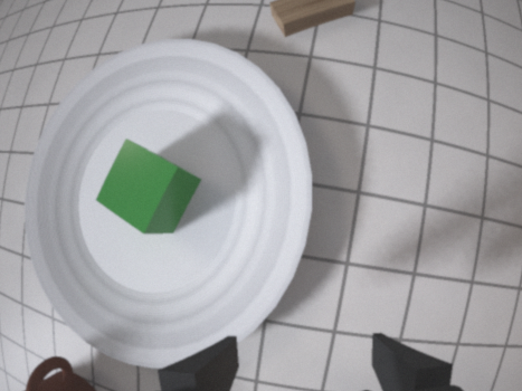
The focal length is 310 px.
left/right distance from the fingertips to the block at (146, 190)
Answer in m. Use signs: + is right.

-0.087

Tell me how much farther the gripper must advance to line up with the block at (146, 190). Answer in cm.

1.1

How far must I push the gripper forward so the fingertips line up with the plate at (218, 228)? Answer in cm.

5.2

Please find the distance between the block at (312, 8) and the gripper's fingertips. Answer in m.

0.223

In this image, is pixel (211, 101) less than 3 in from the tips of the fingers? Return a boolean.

false

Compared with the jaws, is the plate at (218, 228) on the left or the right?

left

